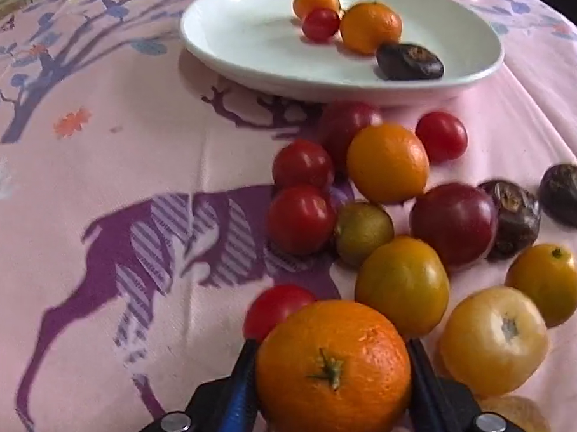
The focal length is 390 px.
To centre the pink cloth at pixel [70, 203] in the next shot, should the wrist yaw right or left? Left.
In an upside-down mirrored copy of this picture, flipped only top to bottom, which half holds the part of the pink cloth at pixel [70, 203]: left or right? Left.
